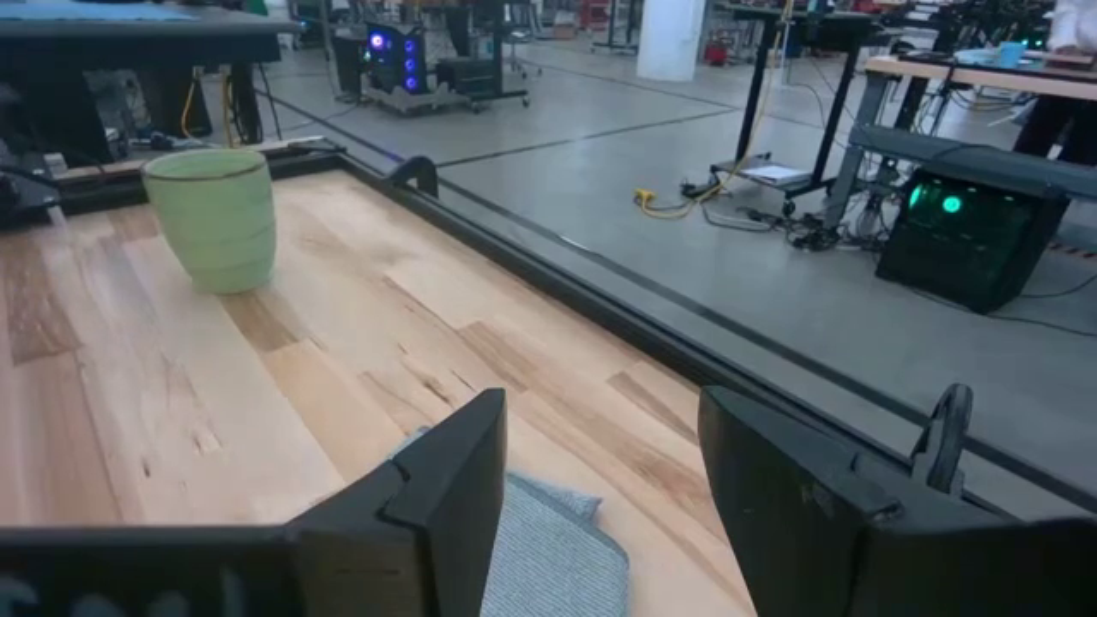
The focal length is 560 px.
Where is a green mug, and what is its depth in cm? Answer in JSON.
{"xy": [208, 185], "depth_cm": 41.1}
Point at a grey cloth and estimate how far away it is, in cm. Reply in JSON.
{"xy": [557, 576], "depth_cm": 24.8}
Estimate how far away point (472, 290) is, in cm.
49.6
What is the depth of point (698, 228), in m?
2.81
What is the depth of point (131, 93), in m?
3.43
